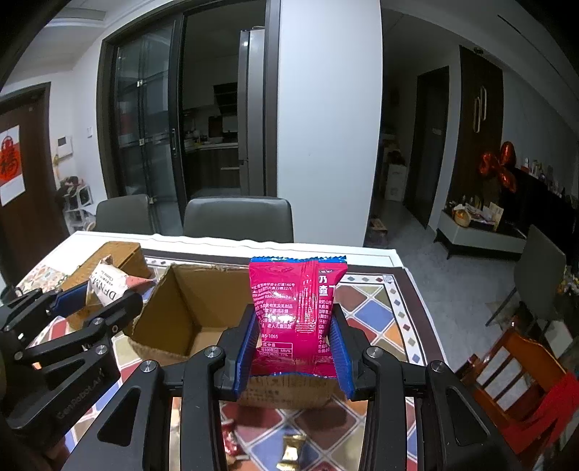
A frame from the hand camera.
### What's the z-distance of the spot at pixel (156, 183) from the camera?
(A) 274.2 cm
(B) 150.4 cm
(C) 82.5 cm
B

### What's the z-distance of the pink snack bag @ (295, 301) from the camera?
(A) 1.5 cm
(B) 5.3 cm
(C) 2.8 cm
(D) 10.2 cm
D

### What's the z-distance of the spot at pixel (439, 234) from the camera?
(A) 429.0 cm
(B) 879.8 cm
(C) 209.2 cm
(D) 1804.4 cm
C

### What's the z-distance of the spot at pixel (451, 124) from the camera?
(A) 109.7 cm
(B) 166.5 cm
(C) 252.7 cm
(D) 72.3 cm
B

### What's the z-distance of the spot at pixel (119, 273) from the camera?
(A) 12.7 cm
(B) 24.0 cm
A

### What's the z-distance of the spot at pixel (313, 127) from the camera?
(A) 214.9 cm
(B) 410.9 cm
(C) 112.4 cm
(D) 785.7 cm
C

